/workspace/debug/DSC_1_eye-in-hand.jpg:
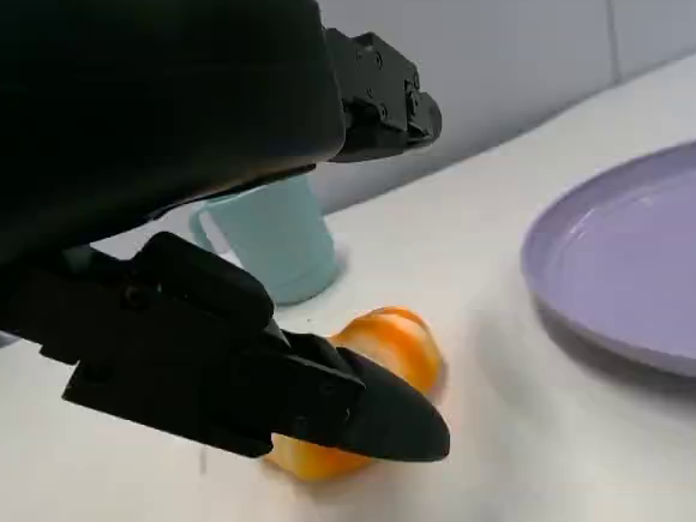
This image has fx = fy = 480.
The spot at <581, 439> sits 18 centimeters from the camera.
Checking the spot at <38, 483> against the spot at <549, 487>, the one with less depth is the spot at <549, 487>.
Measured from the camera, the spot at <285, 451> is 22 centimeters away.
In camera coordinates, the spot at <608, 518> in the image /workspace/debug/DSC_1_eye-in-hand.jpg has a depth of 15 centimeters.
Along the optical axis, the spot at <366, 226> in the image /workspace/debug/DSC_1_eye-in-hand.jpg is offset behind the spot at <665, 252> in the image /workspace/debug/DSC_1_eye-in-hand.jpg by 23 centimeters.
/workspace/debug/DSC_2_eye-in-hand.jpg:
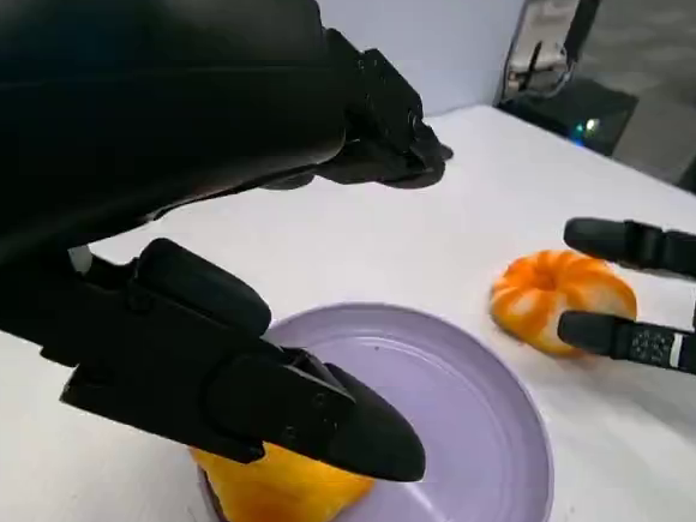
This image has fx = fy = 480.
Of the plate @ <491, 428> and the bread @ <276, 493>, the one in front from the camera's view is the bread.
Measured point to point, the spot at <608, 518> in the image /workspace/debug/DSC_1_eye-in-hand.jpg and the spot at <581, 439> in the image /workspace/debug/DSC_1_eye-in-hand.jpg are 3 centimeters apart.
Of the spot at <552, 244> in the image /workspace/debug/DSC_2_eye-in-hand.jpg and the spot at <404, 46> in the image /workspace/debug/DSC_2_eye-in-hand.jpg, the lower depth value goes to the spot at <552, 244> in the image /workspace/debug/DSC_2_eye-in-hand.jpg.
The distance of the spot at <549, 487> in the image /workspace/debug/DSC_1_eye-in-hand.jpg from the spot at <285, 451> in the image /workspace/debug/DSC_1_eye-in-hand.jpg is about 11 centimeters.
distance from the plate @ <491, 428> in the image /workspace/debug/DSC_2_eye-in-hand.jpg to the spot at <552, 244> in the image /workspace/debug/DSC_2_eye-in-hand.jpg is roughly 24 centimeters
